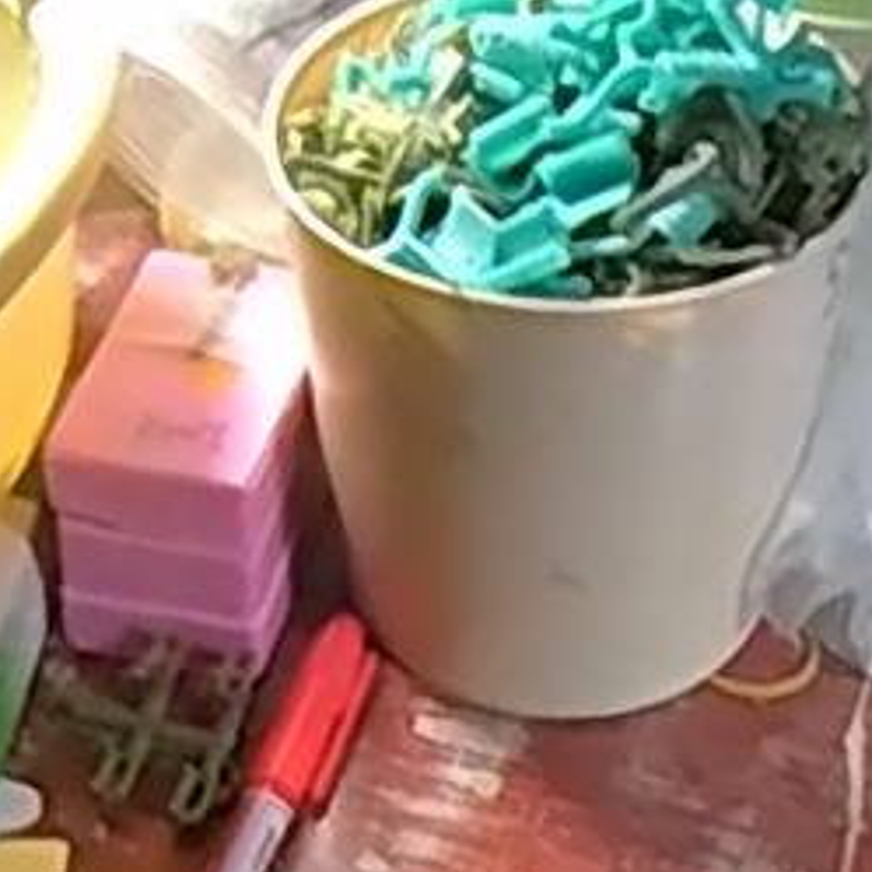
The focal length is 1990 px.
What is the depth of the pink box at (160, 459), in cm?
43.3
